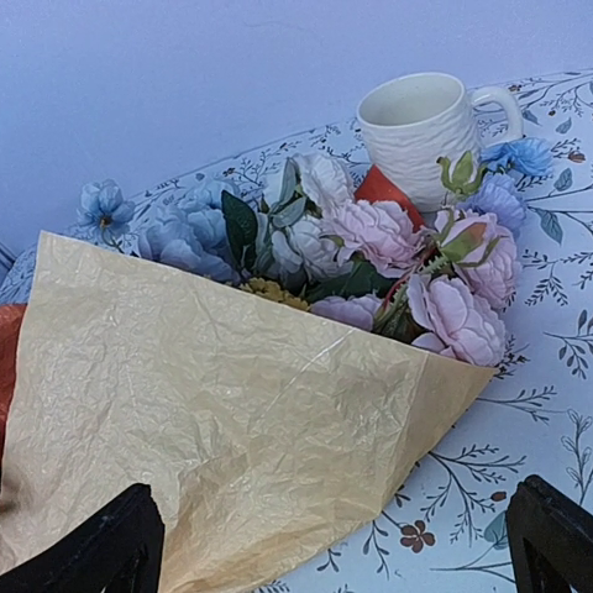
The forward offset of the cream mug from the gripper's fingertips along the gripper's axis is 30.6 centimetres.
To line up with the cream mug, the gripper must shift right.
